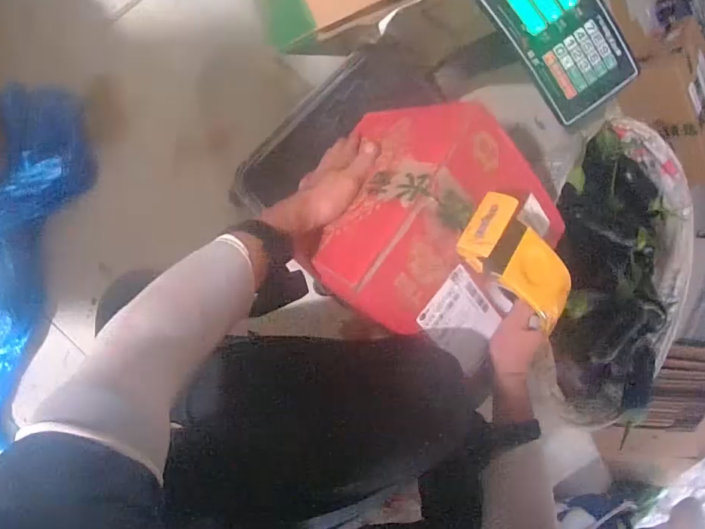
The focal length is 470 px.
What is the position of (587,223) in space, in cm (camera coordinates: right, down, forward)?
(45.3, -5.3, 80.2)

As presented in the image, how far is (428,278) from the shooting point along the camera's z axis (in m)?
0.470

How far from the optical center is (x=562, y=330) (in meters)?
0.730

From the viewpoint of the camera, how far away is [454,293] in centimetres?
49.4

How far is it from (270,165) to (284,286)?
8.07 inches

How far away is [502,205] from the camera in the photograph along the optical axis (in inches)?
16.27

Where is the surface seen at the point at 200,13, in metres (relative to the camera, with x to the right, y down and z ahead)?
(-0.234, -0.411, 0.654)

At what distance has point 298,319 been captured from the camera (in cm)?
77.4

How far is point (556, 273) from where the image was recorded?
442 millimetres

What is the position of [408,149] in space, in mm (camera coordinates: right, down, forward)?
(64, -122, 502)

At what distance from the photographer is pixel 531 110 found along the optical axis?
35.75 inches

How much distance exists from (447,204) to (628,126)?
0.593 metres

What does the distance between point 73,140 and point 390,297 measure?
0.506 m

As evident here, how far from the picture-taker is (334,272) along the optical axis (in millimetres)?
487

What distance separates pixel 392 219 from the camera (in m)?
0.455
